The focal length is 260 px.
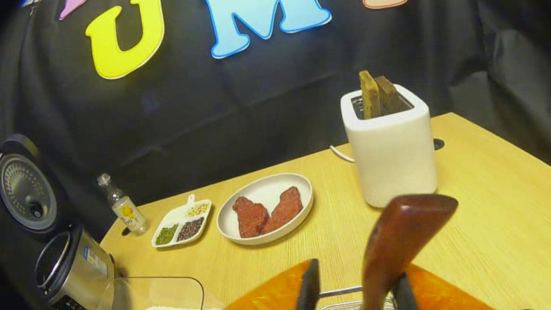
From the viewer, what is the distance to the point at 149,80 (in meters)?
0.71

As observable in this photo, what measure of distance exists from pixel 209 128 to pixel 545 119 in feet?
3.41

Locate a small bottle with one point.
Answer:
(122, 206)

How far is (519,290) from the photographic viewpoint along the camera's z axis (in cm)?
13.3

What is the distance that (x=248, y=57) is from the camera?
720 millimetres

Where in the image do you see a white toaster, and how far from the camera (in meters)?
(392, 151), 0.308 meters

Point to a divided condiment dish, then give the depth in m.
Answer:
[184,222], 0.554 m

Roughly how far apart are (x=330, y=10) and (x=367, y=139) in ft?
1.98

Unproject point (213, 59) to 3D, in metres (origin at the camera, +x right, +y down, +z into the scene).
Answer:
(-0.207, -0.320, 0.715)

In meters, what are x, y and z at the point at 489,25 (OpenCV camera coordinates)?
(0.674, -0.528, 0.527)

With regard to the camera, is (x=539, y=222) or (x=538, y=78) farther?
(x=538, y=78)

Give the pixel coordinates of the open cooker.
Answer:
[74, 274]

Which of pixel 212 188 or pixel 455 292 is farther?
pixel 212 188

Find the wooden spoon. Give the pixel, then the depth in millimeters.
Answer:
(392, 255), 95 millimeters

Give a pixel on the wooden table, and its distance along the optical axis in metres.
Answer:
[544, 238], 0.159 metres

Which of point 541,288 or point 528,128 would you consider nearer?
point 541,288

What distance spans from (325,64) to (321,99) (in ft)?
0.41

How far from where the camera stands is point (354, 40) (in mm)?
703

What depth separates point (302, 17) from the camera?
2.214 feet

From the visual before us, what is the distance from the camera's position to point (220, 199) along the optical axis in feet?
2.03

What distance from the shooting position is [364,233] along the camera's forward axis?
33.7 centimetres

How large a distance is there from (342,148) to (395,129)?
323 mm

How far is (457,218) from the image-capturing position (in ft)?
0.89
